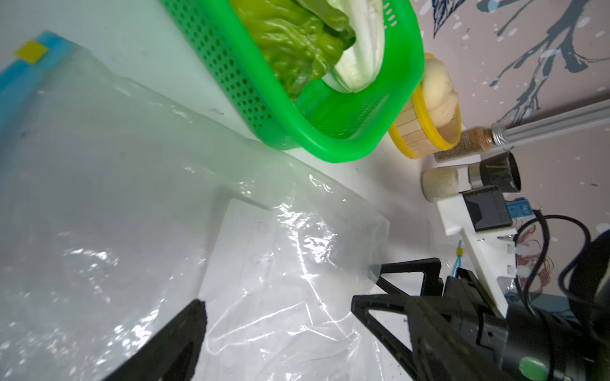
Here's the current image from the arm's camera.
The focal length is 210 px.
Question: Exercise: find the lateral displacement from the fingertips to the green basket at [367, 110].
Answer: 6.5 cm to the right

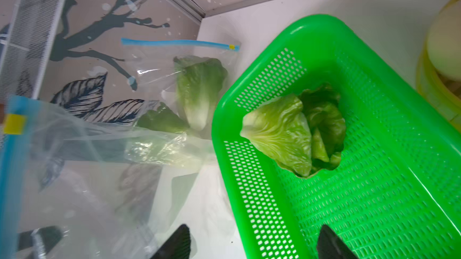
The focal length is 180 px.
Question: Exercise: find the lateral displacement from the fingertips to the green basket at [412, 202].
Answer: 20.5 cm to the right

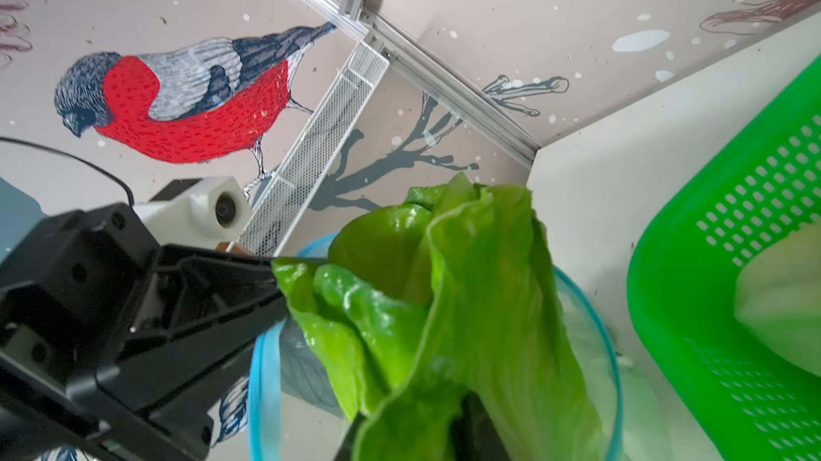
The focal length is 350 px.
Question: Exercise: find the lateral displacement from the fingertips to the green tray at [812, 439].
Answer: 18.6 cm to the right

